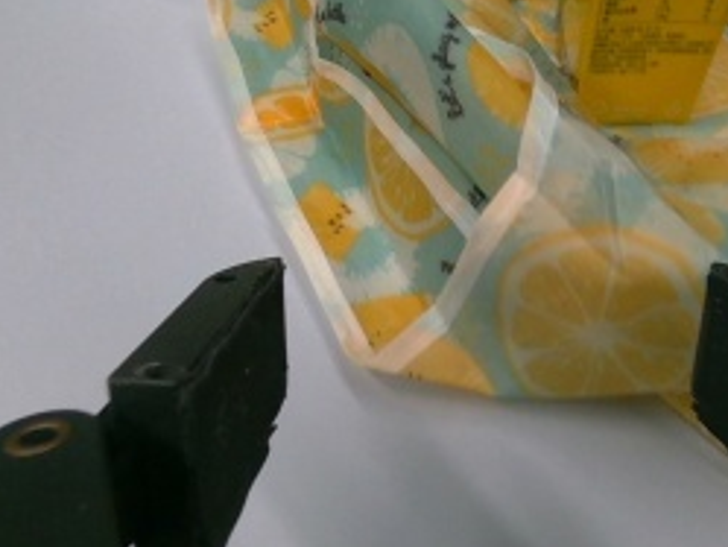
1. Less than 40cm between the lens and point (x=97, y=10)?
Yep.
2. Using depth, how far is point (x=42, y=206) from point (x=133, y=410)?
17.5cm.
3. Find the depth of point (x=144, y=133).
23.3cm.
4. Estimate how far from the lens point (x=507, y=45) is.
16.8cm.
5. Compute the depth of point (x=133, y=410) in camera coordinates.
6.9cm.
6. How do point (x=554, y=150) and point (x=399, y=314) compare, which is closer to the camera?
Point (x=554, y=150).
7. What's the camera's distance to point (x=42, y=206)?
22.0cm.
8. Please give distance of point (x=399, y=314) from point (x=144, y=133).
11.9cm.
